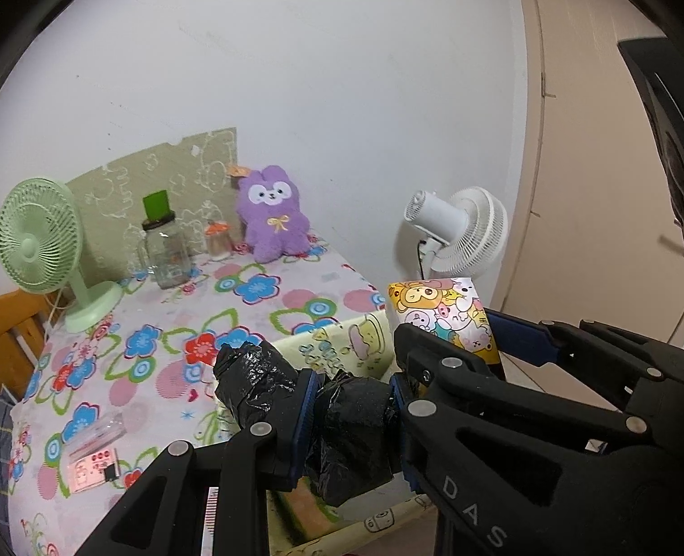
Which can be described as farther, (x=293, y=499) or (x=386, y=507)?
(x=386, y=507)

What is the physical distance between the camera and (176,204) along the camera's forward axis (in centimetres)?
53.9

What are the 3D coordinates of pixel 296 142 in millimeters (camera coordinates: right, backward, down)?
(-109, -600, -323)

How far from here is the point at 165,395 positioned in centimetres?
26.4

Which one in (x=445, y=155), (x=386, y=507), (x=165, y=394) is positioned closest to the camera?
(x=386, y=507)

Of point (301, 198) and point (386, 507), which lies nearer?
point (386, 507)

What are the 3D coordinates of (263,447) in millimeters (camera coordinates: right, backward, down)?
(-23, -65, 47)

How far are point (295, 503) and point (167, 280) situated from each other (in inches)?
18.83

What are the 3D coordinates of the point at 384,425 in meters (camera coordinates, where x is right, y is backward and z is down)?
(0.015, -0.086, 0.051)

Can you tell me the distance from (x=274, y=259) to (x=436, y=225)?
40.6 centimetres

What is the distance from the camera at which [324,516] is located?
12.2 centimetres

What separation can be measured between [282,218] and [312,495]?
0.487m

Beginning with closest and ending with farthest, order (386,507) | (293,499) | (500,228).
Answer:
(293,499) < (386,507) < (500,228)

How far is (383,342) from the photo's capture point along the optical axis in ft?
0.805

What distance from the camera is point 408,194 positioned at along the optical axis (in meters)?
0.801

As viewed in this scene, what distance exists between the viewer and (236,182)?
58.3cm

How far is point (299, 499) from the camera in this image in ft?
0.428

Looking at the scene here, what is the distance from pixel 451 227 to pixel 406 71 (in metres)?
0.466

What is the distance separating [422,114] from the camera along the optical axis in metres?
0.688

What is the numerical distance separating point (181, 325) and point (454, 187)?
0.889 meters

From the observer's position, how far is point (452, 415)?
0.058 metres

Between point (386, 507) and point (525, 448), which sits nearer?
point (525, 448)

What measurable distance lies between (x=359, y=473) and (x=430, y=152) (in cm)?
86.3
